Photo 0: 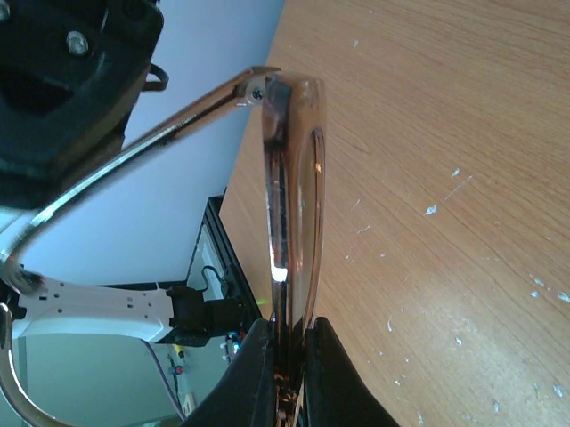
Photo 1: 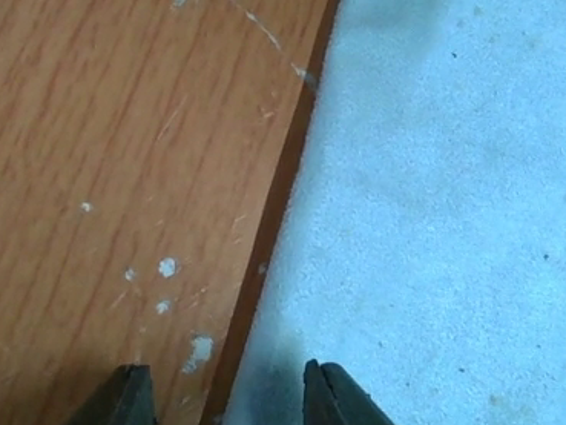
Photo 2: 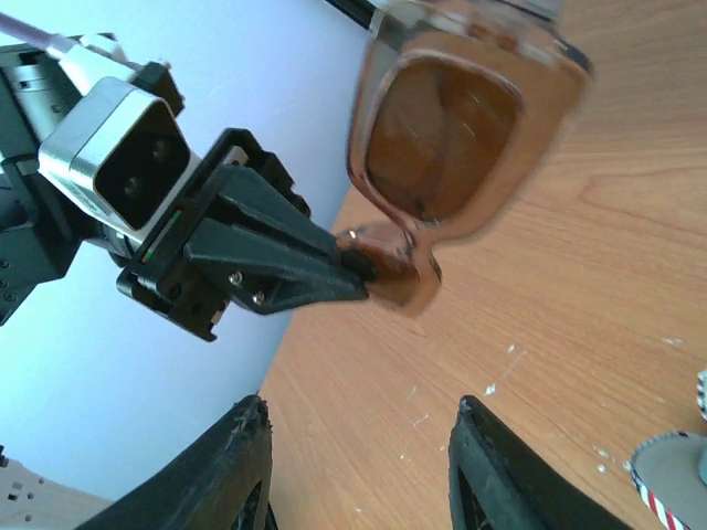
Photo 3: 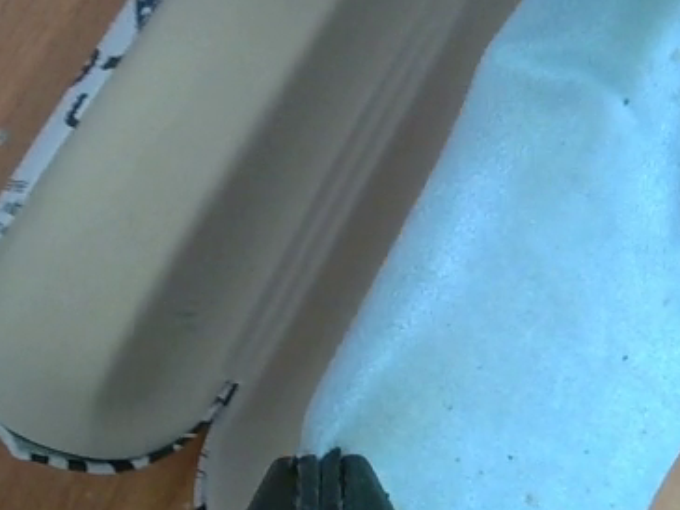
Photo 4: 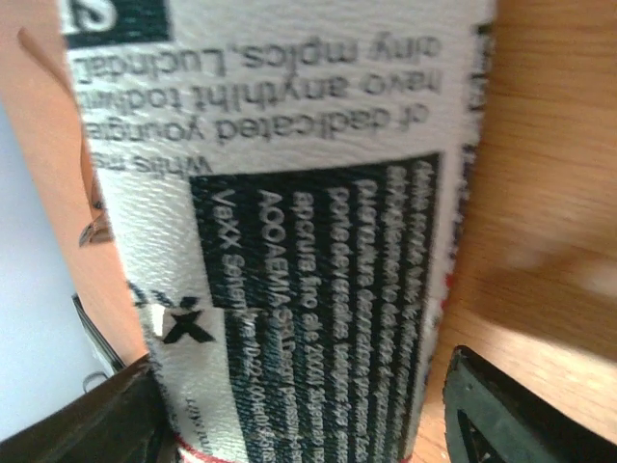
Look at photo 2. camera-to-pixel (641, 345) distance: 10.7 in
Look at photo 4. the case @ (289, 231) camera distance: 2.2 in
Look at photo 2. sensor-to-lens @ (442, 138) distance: 4.0 in
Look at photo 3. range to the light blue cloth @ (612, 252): 4.8 in
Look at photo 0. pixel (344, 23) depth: 16.5 in
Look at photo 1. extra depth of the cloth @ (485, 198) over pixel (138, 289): 0.9 in
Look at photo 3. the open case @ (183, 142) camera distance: 6.1 in
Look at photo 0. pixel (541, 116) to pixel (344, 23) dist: 10.5 in
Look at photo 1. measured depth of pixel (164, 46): 4.3 in
